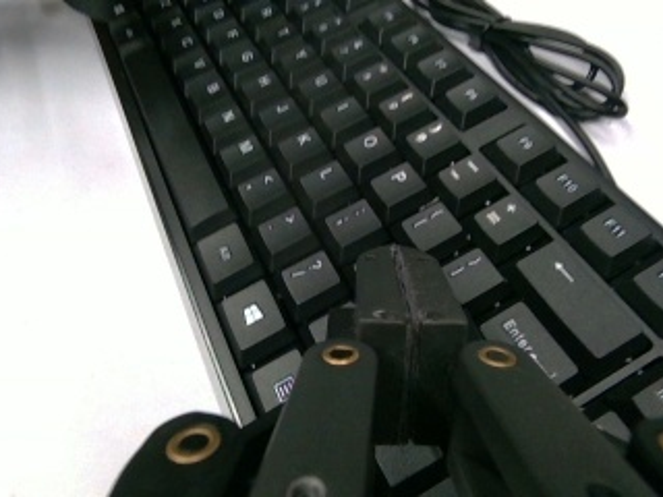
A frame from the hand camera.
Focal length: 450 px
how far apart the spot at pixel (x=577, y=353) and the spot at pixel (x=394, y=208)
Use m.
0.064 metres
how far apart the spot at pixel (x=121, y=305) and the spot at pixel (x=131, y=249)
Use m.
0.023 metres
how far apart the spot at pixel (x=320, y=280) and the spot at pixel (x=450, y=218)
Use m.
0.042 metres
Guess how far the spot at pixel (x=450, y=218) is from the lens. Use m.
0.132 metres
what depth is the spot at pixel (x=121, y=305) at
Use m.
0.158 metres
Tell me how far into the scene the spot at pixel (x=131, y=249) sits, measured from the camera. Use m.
0.170 metres
